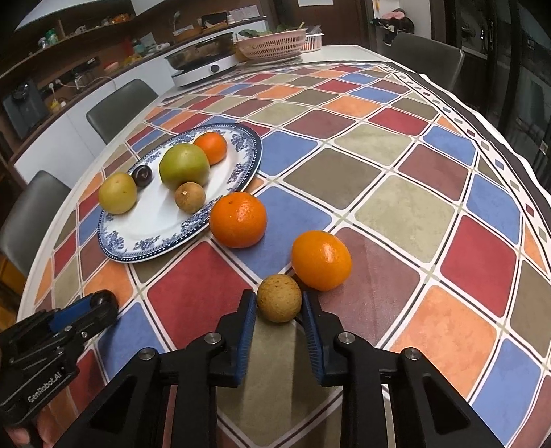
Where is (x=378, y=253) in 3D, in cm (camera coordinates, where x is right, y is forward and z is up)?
(6.8, 13.5, -1.9)

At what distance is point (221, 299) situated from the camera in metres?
0.137

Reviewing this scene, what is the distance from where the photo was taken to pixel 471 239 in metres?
0.121

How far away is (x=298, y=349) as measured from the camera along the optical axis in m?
0.109

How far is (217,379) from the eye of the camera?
62mm

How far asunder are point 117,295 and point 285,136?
0.241 m

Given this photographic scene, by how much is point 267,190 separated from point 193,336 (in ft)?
0.428

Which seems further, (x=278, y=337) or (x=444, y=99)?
(x=444, y=99)

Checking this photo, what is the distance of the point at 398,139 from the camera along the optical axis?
21.0 cm

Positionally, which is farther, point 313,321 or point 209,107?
point 209,107

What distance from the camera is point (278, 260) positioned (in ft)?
0.485

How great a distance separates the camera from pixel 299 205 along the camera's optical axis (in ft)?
0.574

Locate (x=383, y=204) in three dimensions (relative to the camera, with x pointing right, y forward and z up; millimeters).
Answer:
(84, 159, 16)

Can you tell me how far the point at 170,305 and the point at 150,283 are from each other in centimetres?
3.1

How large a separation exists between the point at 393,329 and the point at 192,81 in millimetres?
795

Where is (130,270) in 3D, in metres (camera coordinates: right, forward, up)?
(-0.133, 0.170, -0.041)

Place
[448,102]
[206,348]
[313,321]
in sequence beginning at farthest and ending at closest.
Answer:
[448,102] → [313,321] → [206,348]

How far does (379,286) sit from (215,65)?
2.441ft

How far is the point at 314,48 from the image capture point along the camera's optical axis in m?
0.681

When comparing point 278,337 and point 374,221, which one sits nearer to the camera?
point 278,337

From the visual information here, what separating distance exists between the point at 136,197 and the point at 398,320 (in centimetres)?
27.7

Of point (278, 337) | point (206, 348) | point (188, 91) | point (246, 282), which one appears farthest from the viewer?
point (188, 91)

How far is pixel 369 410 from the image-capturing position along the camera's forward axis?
4.1cm
